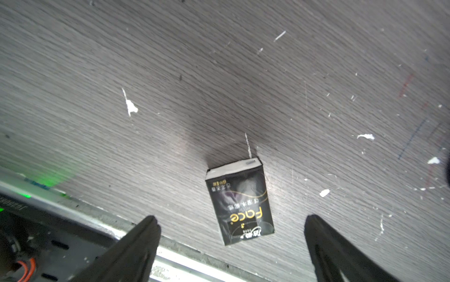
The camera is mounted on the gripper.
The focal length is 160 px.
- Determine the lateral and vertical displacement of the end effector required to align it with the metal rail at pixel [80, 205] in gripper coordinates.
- left by 13.7 centimeters, then down by 3.1 centimeters
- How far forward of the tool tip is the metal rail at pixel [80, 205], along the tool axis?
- 4.0 centimeters
